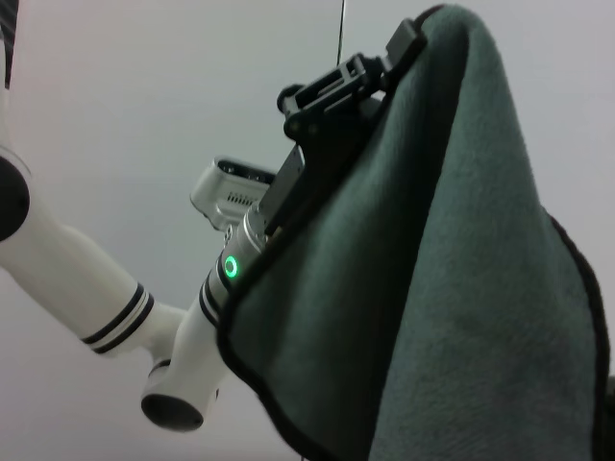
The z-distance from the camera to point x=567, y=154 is 0.820 meters.
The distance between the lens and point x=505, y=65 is 0.809 meters.
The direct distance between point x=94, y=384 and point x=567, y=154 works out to 0.712 meters.
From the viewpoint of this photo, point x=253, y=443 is 0.787 meters away.
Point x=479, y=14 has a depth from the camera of 0.811 meters.
